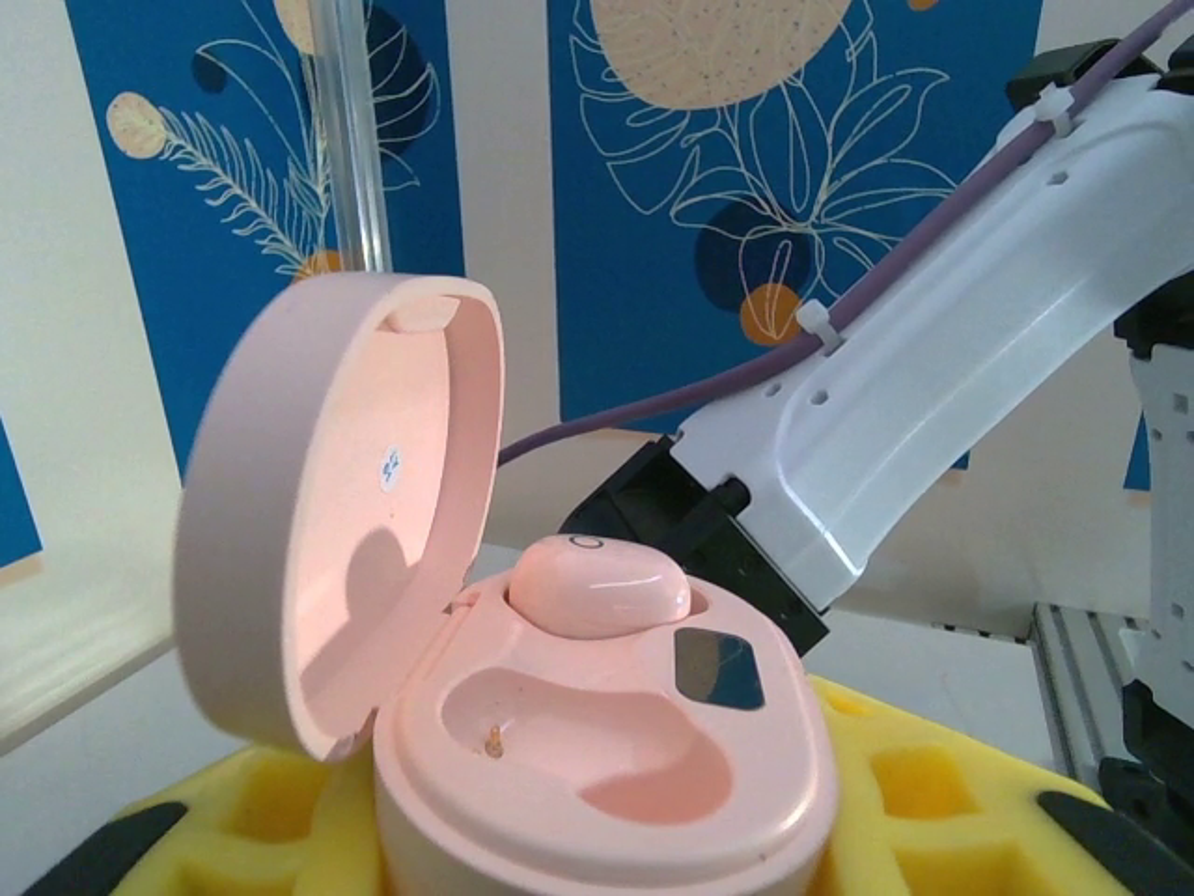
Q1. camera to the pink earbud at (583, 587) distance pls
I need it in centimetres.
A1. approximately 8.6 cm

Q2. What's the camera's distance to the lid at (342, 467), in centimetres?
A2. approximately 6.5 cm

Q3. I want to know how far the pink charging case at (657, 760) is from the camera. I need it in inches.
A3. approximately 2.6 in

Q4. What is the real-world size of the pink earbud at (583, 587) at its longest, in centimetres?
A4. approximately 2.2 cm

